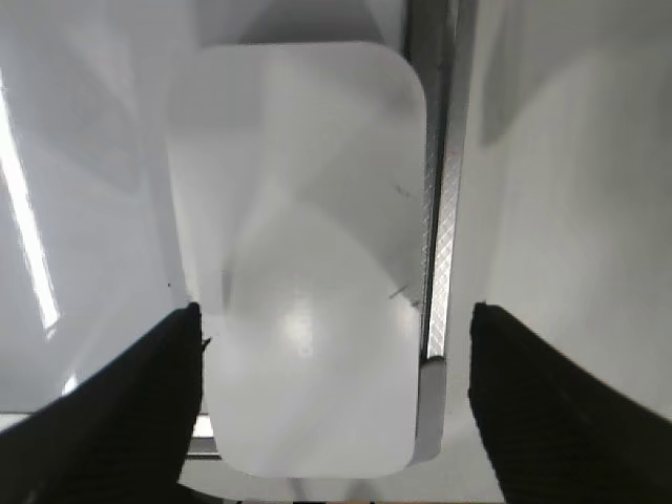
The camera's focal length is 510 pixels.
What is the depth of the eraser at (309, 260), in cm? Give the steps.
Real span ≈ 7.0 cm
Edge pixels: (184, 260), (421, 260)
Span in pixels = 421 - 184 = 237 px
Distance from the camera = focal length · real span / span in pixels = 510 · 7.0 / 237 = 15.1 cm
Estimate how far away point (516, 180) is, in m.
0.178
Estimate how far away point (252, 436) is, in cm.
17.6
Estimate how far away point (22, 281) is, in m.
0.196
